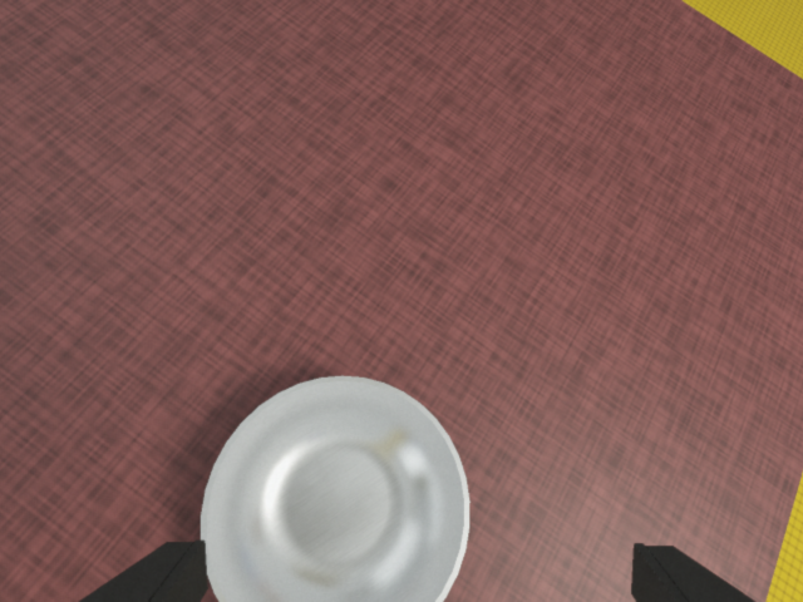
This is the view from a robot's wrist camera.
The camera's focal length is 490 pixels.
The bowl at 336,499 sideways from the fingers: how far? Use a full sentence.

Seen from the wrist camera, the bowl is offset from the fingertips by 48 mm to the left.

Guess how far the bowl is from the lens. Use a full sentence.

In this image, the depth of the bowl is roughly 293 mm.

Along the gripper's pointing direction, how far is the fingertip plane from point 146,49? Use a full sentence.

Looking down the gripper's axis, the fingertips are behind point 146,49 by 305 mm.

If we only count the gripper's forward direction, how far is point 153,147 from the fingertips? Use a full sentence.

The along-axis distance from the fingertips to point 153,147 works out to 270 mm.

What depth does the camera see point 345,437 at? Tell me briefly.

Point 345,437 appears at a camera distance of 305 mm.

